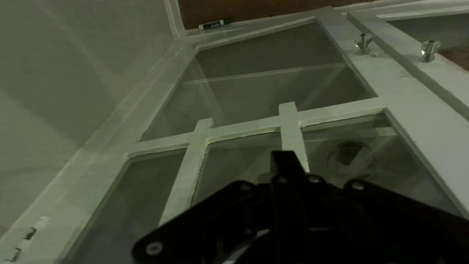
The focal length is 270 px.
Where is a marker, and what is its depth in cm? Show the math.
Pixel: (212, 24)
Opposite edges: (198, 28), (232, 20)
Apparent span = √((232 − 198)² + (28 − 20)²) = 35 px
Physical span ≈ 12.7 cm
Distance from the camera = focal length × physical span / apparent span = 270 × 12.7 / 35 = 98.0 cm
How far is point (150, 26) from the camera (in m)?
0.73
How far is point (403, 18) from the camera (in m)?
0.77
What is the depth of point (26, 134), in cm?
29.7
